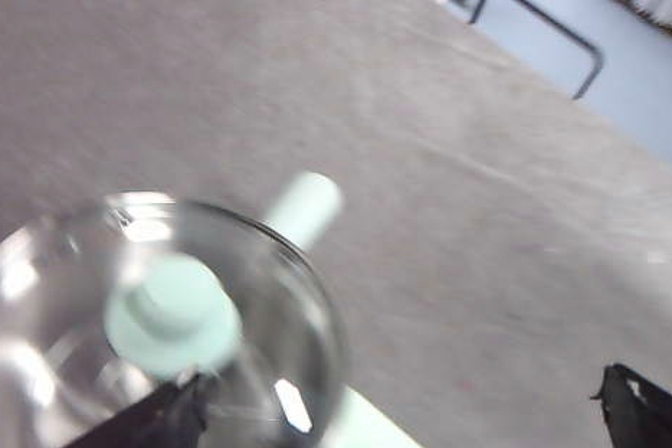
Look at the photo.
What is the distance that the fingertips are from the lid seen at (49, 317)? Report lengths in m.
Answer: Approximately 0.216 meters
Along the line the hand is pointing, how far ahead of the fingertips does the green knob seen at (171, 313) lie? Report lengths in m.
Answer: Approximately 0.117 meters
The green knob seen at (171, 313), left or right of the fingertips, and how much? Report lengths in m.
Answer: Left: 0.089 meters
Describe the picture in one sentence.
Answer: A slightly blurry view from above shows a clear glass lid with a pale green knob, with pale green handle-like parts sticking out beside it, over a greyish-brown surface, and dark gripper tips at the bottom edge.
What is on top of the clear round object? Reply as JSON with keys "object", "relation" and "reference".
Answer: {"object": "mint green knob", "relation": "on", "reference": "clear glass lid"}
